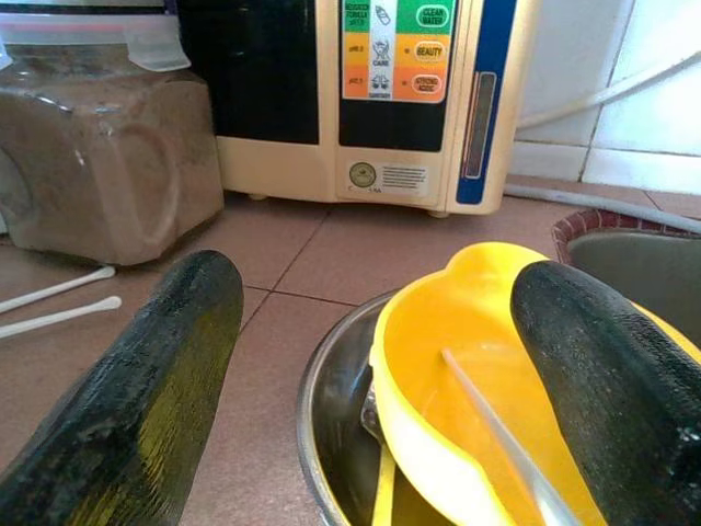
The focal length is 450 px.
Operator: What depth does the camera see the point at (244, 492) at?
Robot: 6.3 in
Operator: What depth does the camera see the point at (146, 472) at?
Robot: 2.4 in
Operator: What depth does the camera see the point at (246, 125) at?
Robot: 12.6 in
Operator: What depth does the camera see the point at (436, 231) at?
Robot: 13.5 in
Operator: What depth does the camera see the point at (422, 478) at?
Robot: 4.8 in
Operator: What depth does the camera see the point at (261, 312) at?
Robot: 9.9 in
